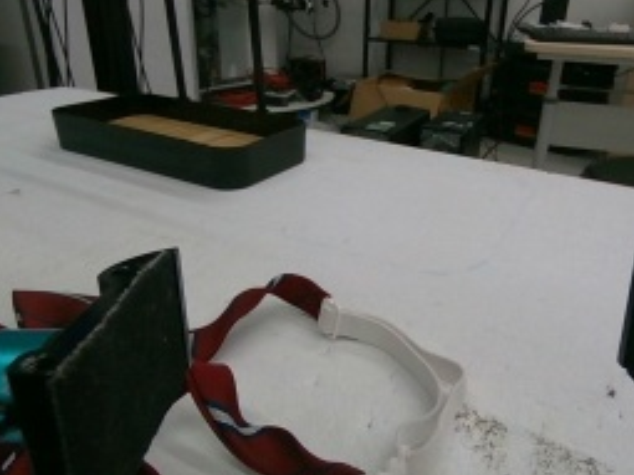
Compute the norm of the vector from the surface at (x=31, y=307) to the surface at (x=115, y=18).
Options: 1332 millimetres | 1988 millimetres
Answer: 1332 millimetres
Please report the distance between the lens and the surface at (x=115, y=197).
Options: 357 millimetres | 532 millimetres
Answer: 357 millimetres
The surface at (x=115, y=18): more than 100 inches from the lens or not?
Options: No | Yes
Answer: No
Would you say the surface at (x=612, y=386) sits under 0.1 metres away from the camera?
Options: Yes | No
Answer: No
